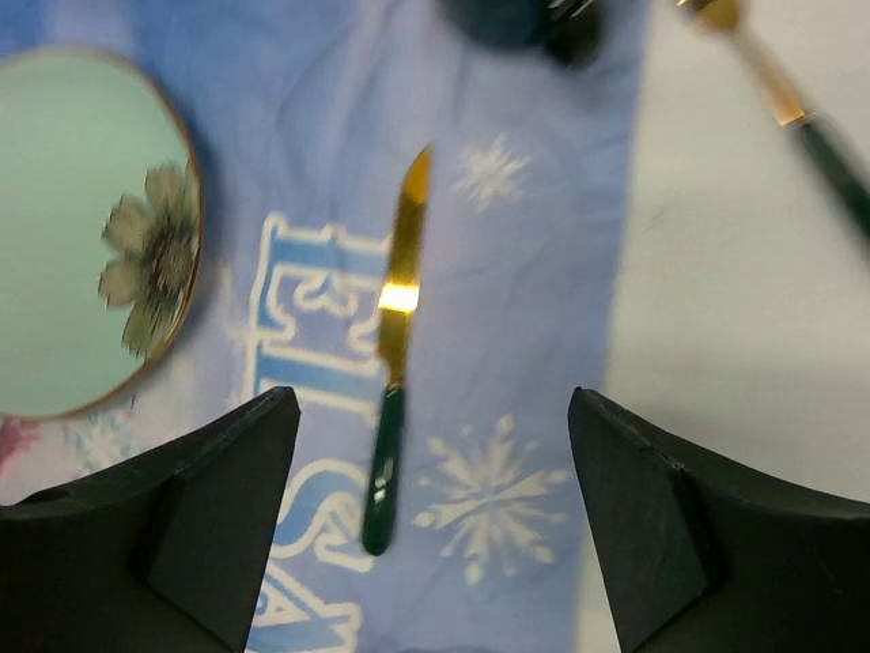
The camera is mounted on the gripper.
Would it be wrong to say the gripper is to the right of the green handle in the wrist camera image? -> yes
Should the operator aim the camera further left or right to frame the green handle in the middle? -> right
